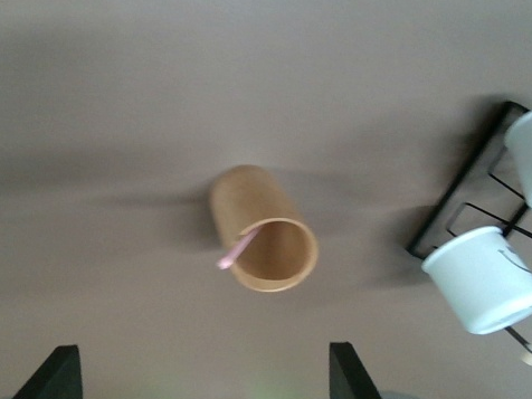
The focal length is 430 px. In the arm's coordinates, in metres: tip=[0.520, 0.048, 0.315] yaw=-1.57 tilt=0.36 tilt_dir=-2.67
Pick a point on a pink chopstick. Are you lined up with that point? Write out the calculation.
Pink chopstick: pixel (239, 249)
Spot straight below the gripper: (170, 126)
Gap right in the picture ≈ 0.048 m
Gap up in the picture ≈ -0.075 m
Picture right, in the arm's axes = (cos(yaw), sin(yaw)) = (cos(-1.57), sin(-1.57)) = (0.001, -1.000)
Picture up, in the arm's axes = (-sin(yaw), cos(yaw)) = (1.000, 0.001)
Move = gap right × picture right + gap up × picture up = 0.048 × (0.001, -1.000) + (-0.075) × (1.000, 0.001) = (-0.075, -0.048) m
Goal = tip + move = (0.520, 0.048) + (-0.075, -0.048) = (0.445, 0.000) m
Distance to move = √((-0.075)² + (-0.048)²) = 0.089 m
Lined up (within 0.02 m)? 0.089 ≥ 0.02, so no
